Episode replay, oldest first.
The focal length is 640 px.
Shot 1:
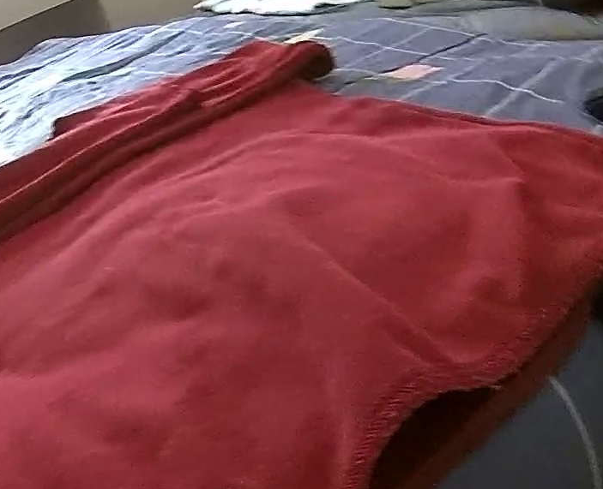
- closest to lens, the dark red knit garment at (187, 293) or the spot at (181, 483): The spot at (181, 483).
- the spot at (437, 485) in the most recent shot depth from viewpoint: 6.8 in.
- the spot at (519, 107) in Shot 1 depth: 15.4 in.
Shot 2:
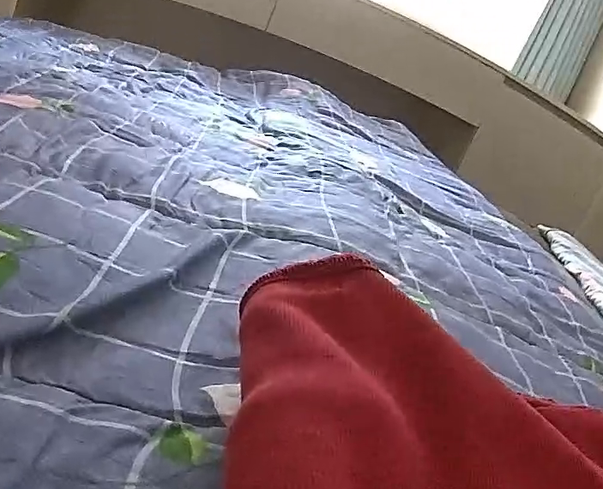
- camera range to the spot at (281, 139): 32.3 in.
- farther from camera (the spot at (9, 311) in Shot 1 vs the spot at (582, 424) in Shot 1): The spot at (9, 311) in Shot 1.
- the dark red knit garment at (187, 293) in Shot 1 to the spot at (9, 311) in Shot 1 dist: 4.5 in.
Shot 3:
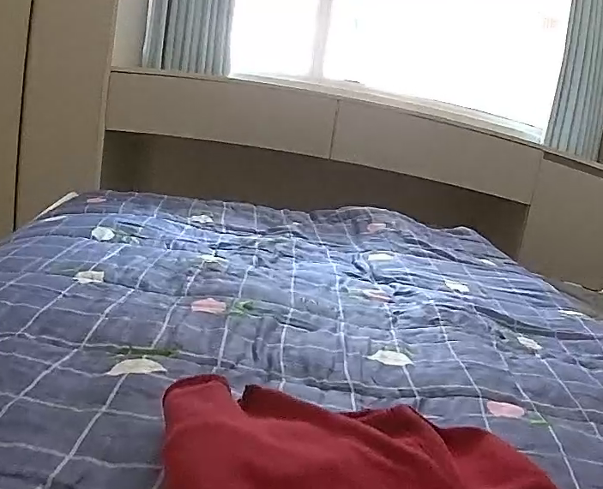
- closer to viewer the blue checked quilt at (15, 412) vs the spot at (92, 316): The blue checked quilt at (15, 412).
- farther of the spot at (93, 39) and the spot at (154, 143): The spot at (154, 143).
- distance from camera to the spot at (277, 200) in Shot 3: 83.8 in.
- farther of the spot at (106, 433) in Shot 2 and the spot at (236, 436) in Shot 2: The spot at (106, 433) in Shot 2.
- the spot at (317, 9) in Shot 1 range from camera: 42.5 in.
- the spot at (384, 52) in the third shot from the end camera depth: 22.6 in.
